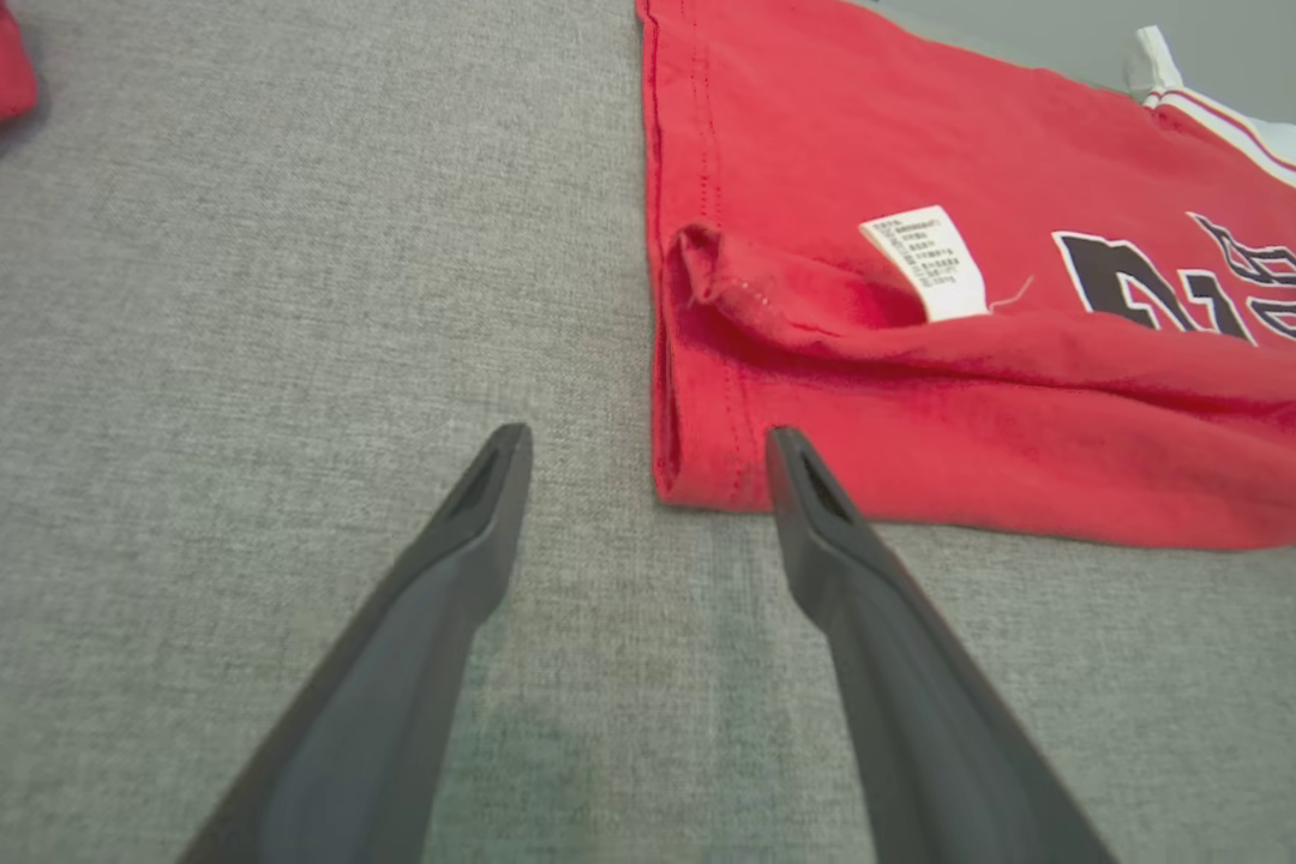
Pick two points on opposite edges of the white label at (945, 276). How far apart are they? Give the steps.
Physical size ≈ 3.3 cm
Endpoints: (897, 213), (974, 314)
Size in pixels = sqrt((974 - 897)^2 + (314 - 213)^2) = 127 px
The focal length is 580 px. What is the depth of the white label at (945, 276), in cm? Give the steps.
Depth = focal length * physical size / size in pixels = 580 * 3.3 / 127 = 15.1 cm
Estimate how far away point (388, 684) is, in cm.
6.2
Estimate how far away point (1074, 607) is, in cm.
13.6
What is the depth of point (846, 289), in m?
0.158
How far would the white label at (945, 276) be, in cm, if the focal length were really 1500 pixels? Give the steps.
Depth = focal length * physical size / size in pixels = 1500 * 3.3 / 127 = 39.0 cm
